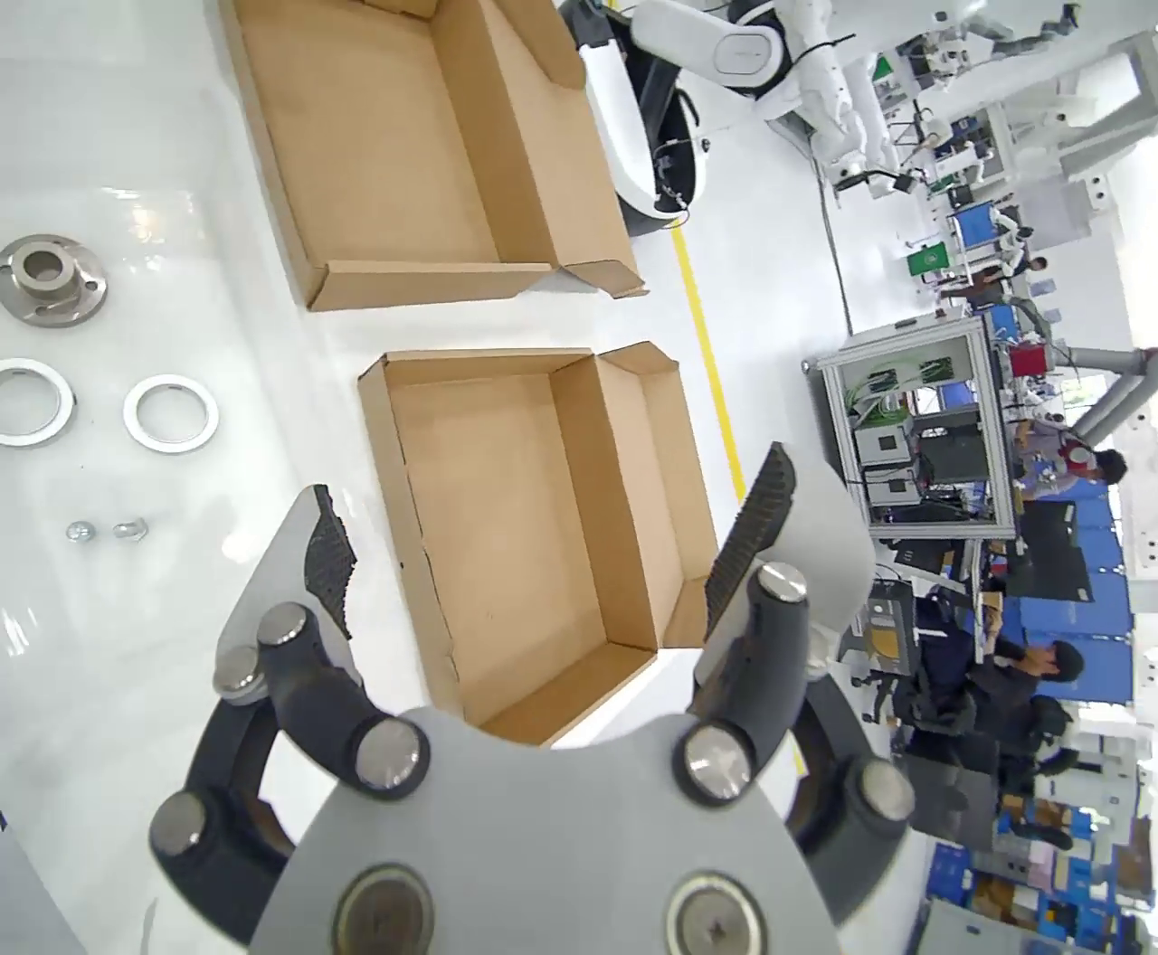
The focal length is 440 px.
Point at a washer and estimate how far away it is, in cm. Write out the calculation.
Location: (142, 389)
Edges: (171, 374), (171, 454)
Apparent span = 454 - 374 = 80 px
True span: about 5.1 cm
Depth = focal length * true span / apparent span = 440 * 5.1 / 80 = 28.1 cm
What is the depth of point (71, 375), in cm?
24.4
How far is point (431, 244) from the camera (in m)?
0.402
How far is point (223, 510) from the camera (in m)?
0.288
